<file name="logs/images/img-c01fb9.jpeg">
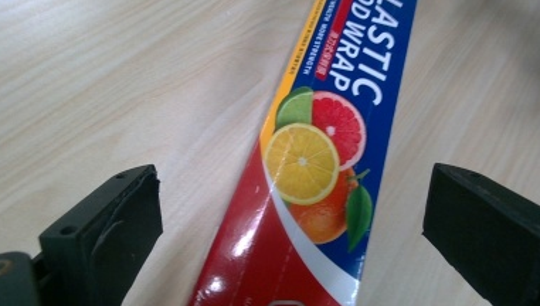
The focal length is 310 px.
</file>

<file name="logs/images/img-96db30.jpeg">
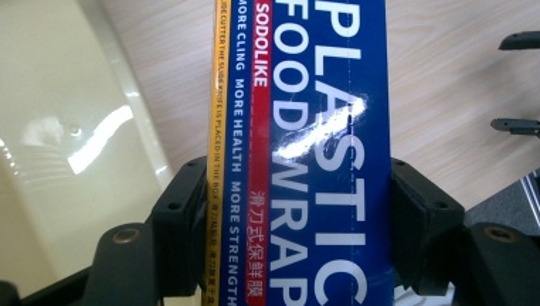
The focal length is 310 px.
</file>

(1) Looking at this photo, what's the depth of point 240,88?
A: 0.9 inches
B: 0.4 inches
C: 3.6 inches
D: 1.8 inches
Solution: C
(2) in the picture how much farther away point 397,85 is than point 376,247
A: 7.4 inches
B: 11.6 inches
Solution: B
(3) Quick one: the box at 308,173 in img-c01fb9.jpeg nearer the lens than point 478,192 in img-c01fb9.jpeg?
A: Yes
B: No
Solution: B
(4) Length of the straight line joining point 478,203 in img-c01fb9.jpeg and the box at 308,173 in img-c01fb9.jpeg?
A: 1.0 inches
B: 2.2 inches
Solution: B
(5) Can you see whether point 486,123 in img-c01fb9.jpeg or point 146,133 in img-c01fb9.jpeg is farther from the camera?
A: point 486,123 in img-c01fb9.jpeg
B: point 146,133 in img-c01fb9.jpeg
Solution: A
